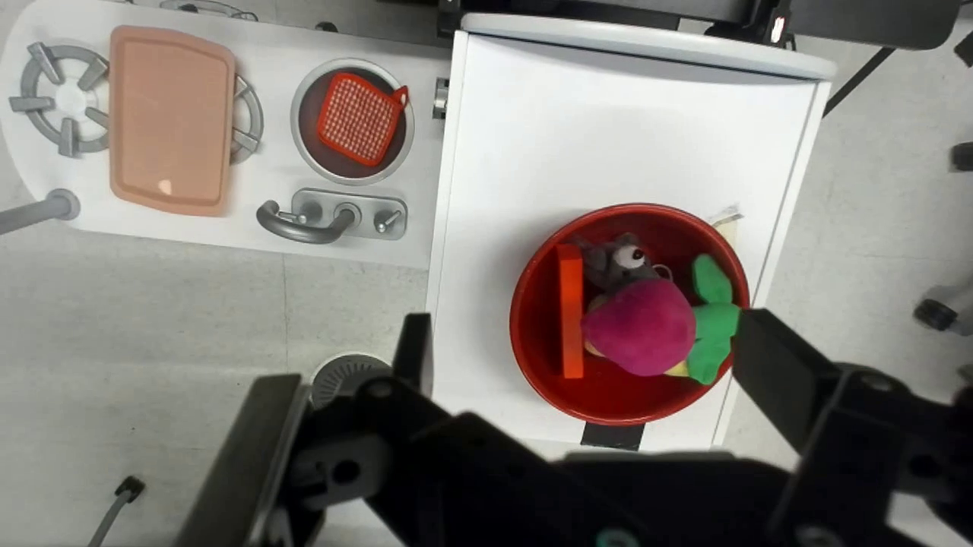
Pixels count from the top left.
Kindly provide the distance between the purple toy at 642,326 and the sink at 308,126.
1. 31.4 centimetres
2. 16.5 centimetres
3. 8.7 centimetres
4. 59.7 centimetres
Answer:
4. 59.7 centimetres
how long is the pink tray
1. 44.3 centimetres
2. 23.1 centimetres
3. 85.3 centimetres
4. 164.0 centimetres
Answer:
2. 23.1 centimetres
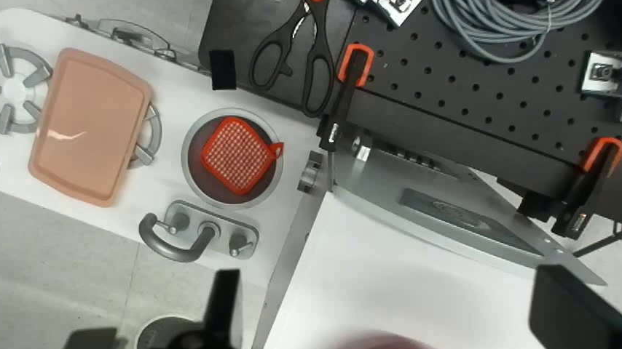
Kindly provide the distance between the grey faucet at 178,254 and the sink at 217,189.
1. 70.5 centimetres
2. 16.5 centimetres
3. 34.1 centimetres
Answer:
2. 16.5 centimetres
